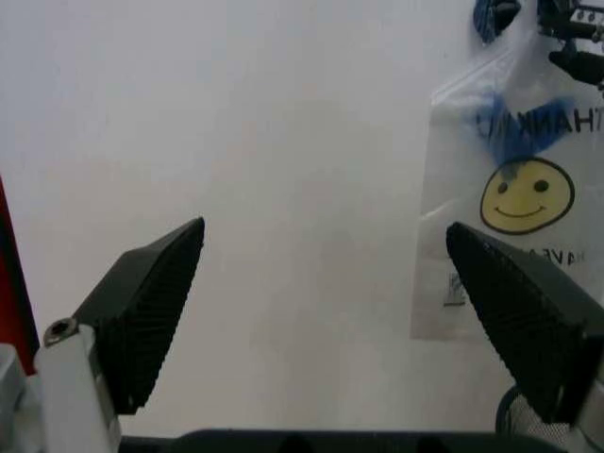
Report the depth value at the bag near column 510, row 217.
Close to 0.446 m.
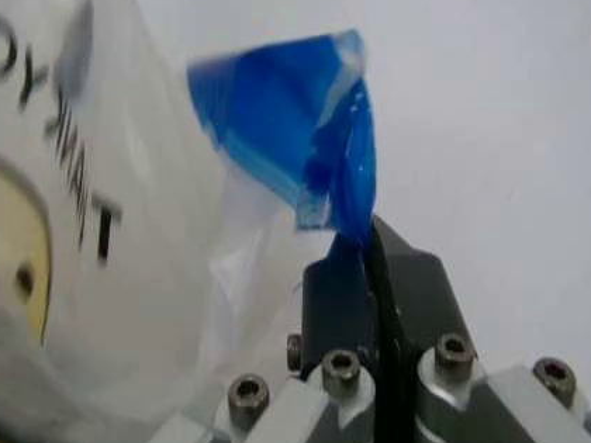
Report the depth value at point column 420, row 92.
Close to 0.354 m.
